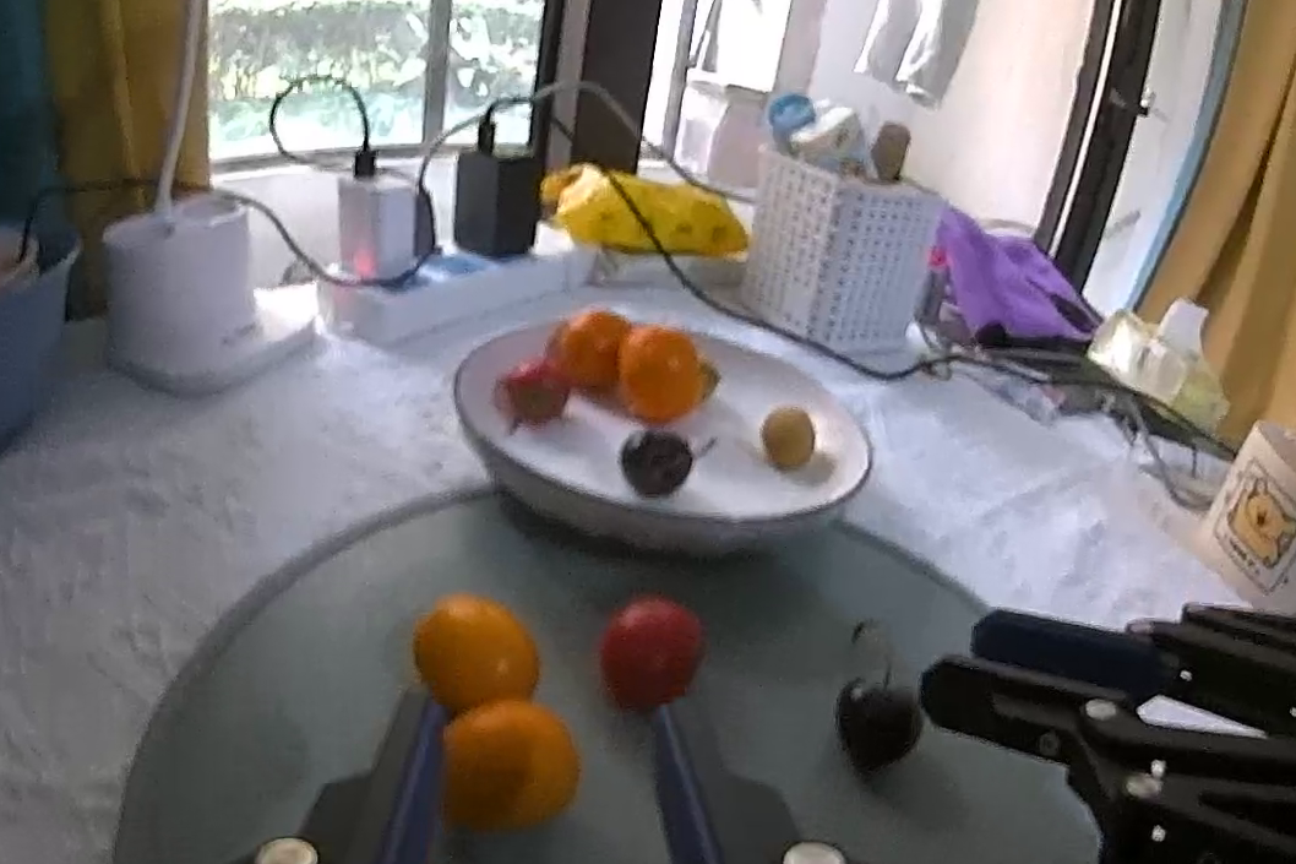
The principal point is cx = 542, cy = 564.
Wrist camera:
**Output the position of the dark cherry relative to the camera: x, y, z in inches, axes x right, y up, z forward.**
(3.8, -2.1, 7.7)

